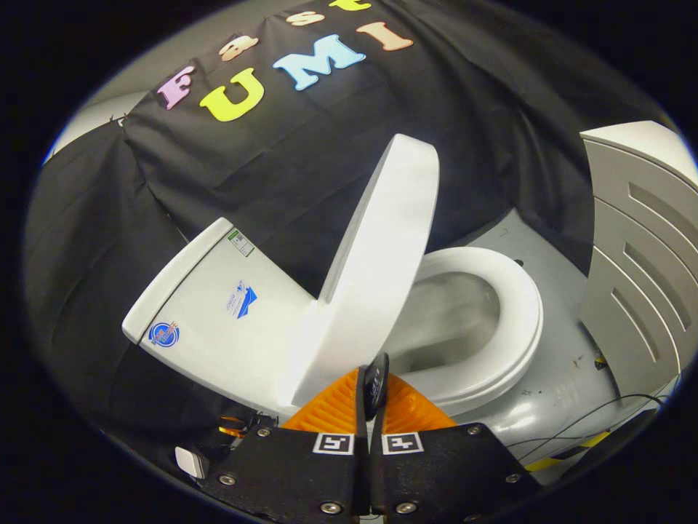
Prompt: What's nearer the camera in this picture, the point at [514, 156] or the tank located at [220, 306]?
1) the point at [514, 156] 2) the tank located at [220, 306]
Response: 2)

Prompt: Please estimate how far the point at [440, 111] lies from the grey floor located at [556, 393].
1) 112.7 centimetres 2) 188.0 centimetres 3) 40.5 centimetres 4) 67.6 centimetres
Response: 1)

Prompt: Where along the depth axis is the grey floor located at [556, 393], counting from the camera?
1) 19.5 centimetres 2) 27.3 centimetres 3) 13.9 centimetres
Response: 2)

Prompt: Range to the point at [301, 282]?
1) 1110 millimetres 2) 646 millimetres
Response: 1)

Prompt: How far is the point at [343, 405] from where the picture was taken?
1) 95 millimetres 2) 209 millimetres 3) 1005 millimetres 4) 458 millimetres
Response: 1)

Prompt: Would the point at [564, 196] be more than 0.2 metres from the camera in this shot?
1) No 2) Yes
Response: 2)

